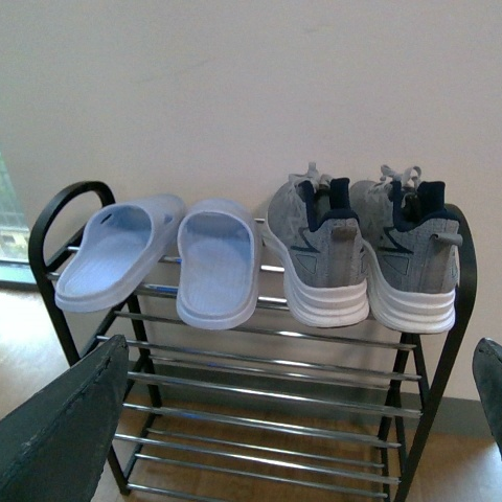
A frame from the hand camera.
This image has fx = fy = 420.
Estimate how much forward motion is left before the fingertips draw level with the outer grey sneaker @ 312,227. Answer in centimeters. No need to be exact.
About 26 centimeters.
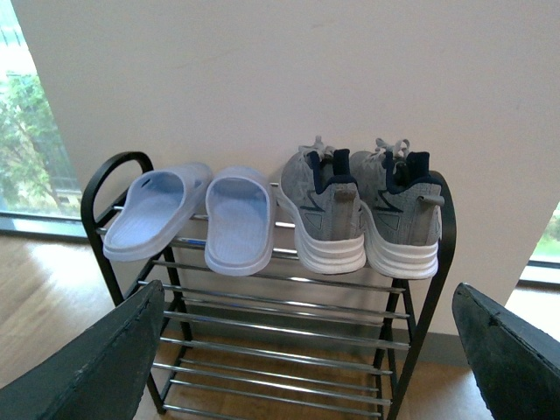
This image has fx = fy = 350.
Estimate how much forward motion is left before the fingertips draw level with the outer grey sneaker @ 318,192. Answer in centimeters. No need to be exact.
About 26 centimeters.
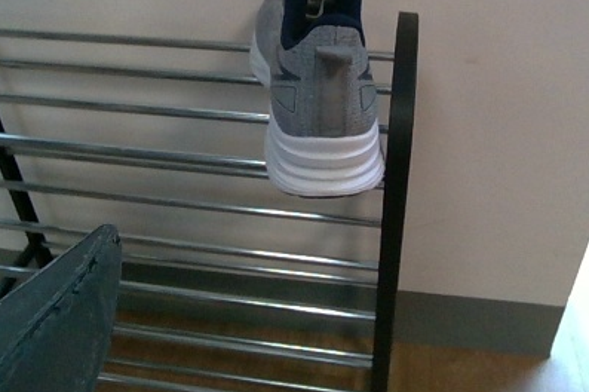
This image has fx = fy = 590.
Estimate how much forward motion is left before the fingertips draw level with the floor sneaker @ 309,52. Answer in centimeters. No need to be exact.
About 24 centimeters.
